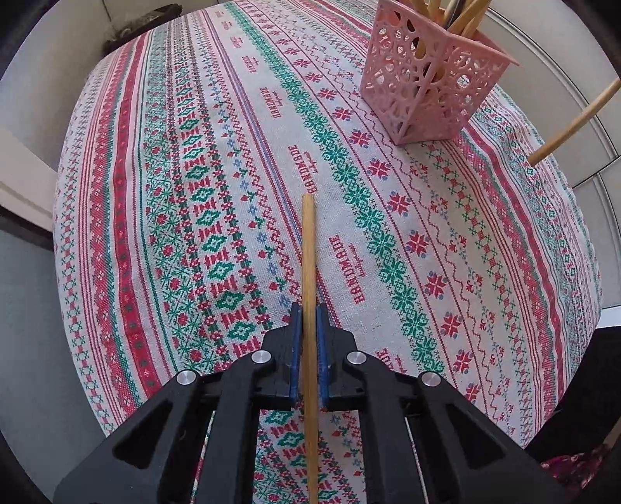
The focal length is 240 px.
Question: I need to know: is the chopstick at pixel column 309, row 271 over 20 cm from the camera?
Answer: no

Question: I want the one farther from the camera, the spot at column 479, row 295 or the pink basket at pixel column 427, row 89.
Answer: the spot at column 479, row 295

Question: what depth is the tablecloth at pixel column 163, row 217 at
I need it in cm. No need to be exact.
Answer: around 14 cm

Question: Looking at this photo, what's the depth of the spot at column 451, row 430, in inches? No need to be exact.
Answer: around 2 in

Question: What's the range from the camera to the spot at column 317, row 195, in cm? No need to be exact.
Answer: around 15 cm

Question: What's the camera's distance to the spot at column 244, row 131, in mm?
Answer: around 160 mm

